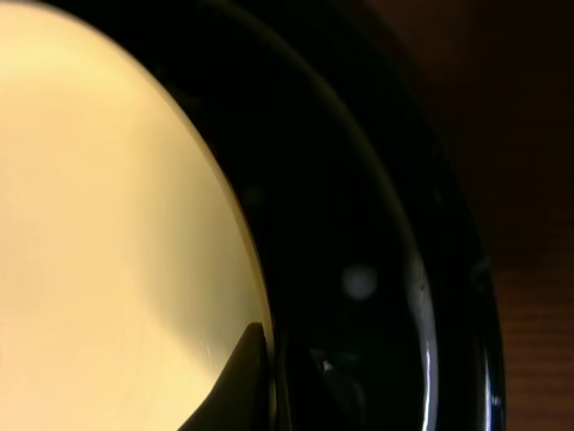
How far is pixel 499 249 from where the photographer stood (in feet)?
0.447

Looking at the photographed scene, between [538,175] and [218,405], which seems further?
[538,175]

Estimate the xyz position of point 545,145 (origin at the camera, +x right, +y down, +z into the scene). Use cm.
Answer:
(8.6, -2.3, 13.3)

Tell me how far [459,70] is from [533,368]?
10.5 centimetres

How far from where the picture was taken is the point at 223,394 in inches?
2.43

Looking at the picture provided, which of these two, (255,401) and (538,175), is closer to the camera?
(255,401)

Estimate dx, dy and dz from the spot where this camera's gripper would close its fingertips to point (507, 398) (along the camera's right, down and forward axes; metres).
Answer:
(0.082, 0.029, 0.044)

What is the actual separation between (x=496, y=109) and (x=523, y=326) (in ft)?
0.244

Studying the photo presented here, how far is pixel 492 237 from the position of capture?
136mm

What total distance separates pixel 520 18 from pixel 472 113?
3.4 cm

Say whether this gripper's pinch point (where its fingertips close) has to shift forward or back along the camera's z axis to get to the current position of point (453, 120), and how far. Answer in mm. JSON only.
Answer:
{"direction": "forward", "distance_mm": 42}

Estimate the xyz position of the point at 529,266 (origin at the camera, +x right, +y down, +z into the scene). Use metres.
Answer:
(0.082, 0.017, 0.135)

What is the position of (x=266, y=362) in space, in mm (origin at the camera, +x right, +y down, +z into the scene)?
(-4, 30, 79)

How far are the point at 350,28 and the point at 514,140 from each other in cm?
6.8

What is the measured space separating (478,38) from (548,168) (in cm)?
4.9

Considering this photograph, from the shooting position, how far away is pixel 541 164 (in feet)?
0.438

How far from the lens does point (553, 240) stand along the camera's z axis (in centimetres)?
13.4

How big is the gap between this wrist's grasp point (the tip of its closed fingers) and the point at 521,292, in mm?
95

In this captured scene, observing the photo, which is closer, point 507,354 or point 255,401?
point 255,401

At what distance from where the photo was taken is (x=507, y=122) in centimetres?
13.4

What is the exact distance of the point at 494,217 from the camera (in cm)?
13.6

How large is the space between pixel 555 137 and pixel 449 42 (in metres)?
0.047

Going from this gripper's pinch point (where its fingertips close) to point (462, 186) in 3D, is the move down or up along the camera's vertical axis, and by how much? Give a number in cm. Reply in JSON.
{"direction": "up", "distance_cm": 4.5}

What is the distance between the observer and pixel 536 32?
13.2 centimetres

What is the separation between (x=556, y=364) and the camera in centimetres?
13.6
